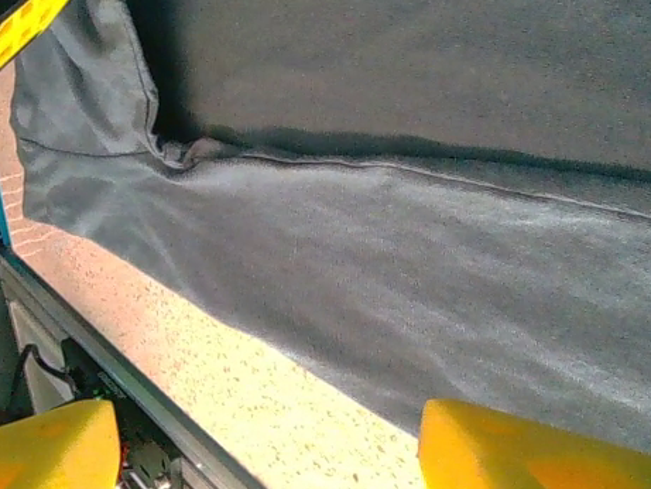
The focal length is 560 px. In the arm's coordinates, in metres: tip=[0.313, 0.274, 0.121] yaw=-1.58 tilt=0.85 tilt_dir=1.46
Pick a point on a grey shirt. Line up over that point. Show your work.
Grey shirt: pixel (441, 88)
Going straight down, the gripper lands at: (549, 241)
Gap right in the picture ≈ -0.040 m
Gap up in the picture ≈ 0.040 m
Picture right, in the arm's axes = (cos(yaw), sin(yaw)) = (cos(-1.58), sin(-1.58)) = (-0.009, -1.000)
Picture up, in the arm's axes = (-sin(yaw), cos(yaw)) = (1.000, -0.009)
Move = gap right × picture right + gap up × picture up = -0.040 × (-0.009, -1.000) + 0.040 × (1.000, -0.009) = (0.040, 0.040) m
Target = tip + move = (0.313, 0.274) + (0.040, 0.040) = (0.353, 0.314) m
Length of the move = √(0.040² + 0.040²) = 0.057 m
Lined up before the move (within 0.02 m)? 0.057 ≥ 0.02, so no
